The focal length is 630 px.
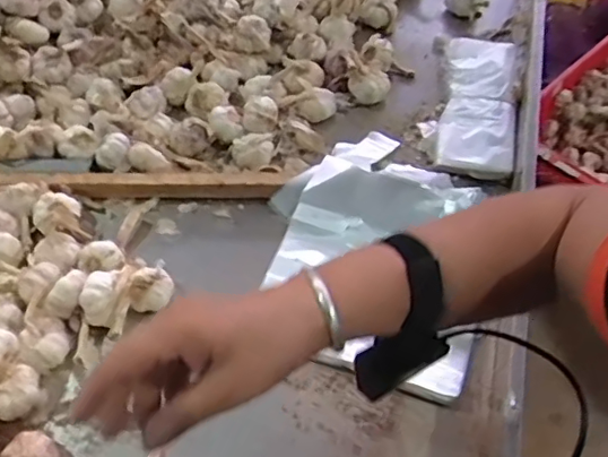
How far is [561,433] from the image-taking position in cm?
128.9

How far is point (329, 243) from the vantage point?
2.401 ft

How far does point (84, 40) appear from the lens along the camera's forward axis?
88.3 cm

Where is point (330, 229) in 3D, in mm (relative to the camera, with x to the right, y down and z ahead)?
(32, 1, 749)

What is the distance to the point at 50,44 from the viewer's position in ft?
2.894

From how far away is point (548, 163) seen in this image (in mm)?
1419

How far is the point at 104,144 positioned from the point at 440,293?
54.0cm

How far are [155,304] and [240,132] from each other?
0.846 feet

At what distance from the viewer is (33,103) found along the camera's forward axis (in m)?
0.853

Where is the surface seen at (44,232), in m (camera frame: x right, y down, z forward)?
(-0.303, 0.005, 0.737)

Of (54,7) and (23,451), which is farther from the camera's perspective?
(54,7)

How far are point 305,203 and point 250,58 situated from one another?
26.8cm

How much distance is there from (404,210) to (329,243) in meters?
0.095

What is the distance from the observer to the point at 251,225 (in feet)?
2.528

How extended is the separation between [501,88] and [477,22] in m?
0.186

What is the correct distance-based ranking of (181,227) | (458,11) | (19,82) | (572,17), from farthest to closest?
(572,17) > (458,11) > (19,82) > (181,227)

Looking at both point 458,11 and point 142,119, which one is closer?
point 142,119

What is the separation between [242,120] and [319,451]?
1.398 feet

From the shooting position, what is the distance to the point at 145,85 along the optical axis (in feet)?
2.834

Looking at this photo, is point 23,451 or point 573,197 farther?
point 23,451

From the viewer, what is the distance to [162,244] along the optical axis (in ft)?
2.498

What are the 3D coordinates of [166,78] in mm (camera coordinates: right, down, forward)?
(-188, -205, 862)

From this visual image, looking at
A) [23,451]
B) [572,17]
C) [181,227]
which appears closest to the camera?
[23,451]
